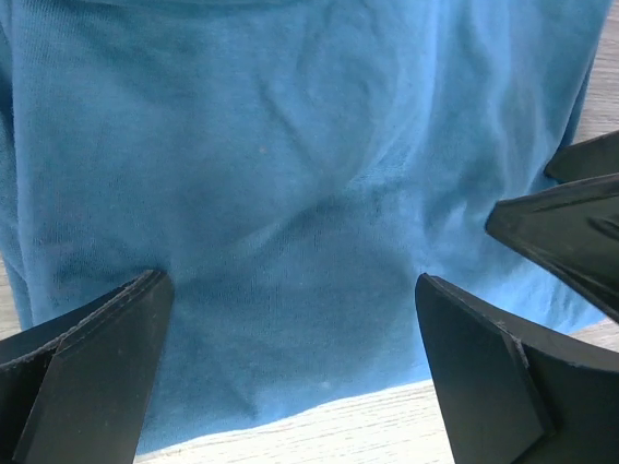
### Distance, the spot at [360, 420] to the spot at [224, 91]? [centimeters]
15.8 cm

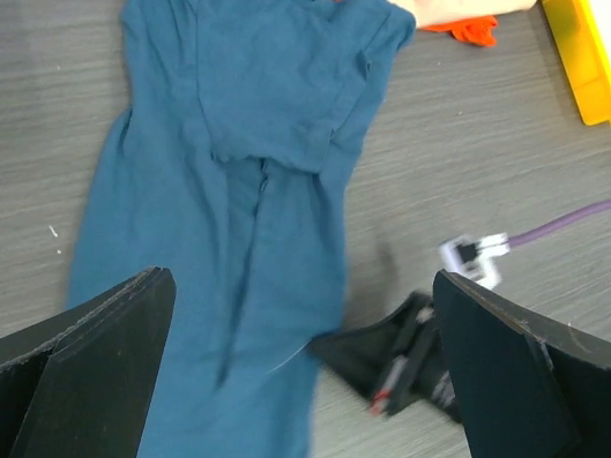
### Distance, the spot at [511, 112] to the spot at [337, 9]? [centimeters]
24.7 cm

